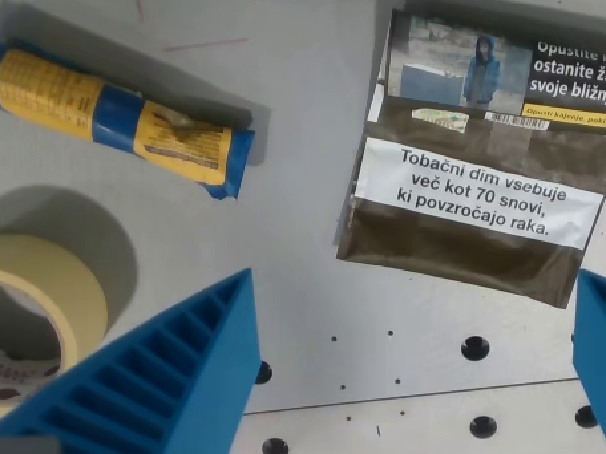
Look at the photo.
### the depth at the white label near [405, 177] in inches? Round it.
~18 in.

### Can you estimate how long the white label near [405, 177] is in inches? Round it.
~5 in.

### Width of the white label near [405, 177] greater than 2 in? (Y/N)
N.

